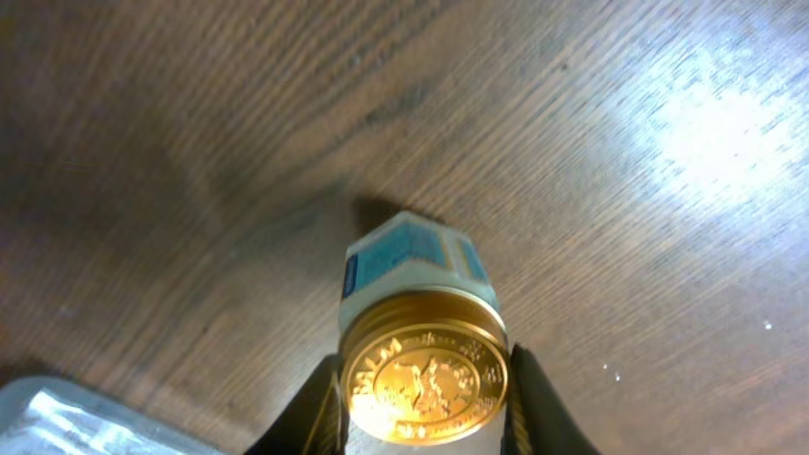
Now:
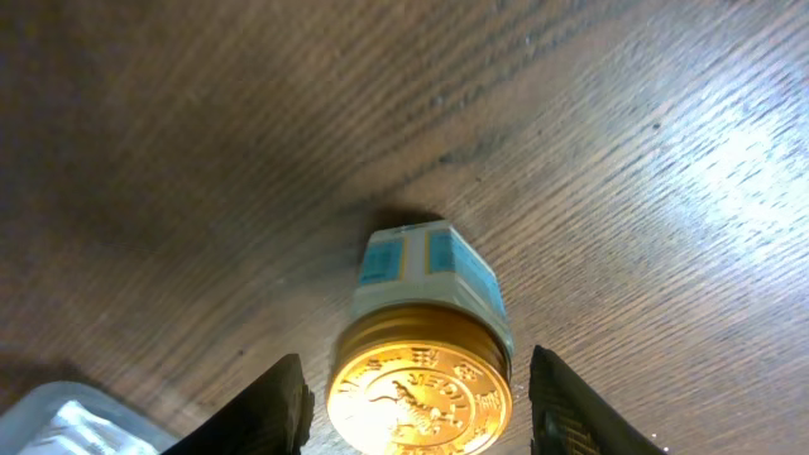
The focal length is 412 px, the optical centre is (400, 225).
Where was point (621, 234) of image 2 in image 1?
[547, 176]
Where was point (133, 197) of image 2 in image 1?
[74, 185]
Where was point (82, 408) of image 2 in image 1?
[53, 399]
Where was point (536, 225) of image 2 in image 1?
[467, 174]
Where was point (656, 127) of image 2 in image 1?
[565, 68]
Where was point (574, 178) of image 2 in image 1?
[496, 125]
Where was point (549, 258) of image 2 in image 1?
[484, 205]
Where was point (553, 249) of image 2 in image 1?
[486, 196]
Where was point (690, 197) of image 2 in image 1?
[606, 134]
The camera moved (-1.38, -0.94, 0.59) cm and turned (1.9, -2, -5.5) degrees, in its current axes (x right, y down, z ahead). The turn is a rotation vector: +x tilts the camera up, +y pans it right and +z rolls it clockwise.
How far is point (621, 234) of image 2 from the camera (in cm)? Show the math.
In image 1: (547, 176)
Lens distortion: small
Corrected for the turn = (547, 176) rotated by (-1.9, 2, 5.5) degrees = (566, 204)
Shift in x = 566 − 621 = -55 px
Pixels from centre = 566 − 400 = 166 px
Depth = (focal length × move right − pixels from centre × move ahead) / shift = (412 × (-1.38) − 166 × 0.59) / (-55) = (-568.56 − 97.94) / (-55) = -666.5 / (-55) = 12.1 cm
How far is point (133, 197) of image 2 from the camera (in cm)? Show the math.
In image 1: (74, 185)
Lens distortion: small
Corrected for the turn = (74, 185) rotated by (-1.9, 2, 5.5) degrees = (102, 170)
Shift in x = 102 − 133 = -31 px
Pixels from centre = 102 − 400 = -298 px
Depth = (focal length × move right − pixels from centre × move ahead) / shift = (412 × (-1.38) − (-298) × 0.59) / (-31) = (-568.56 − (-175.82)) / (-31) = -392.74 / (-31) = 12.7 cm
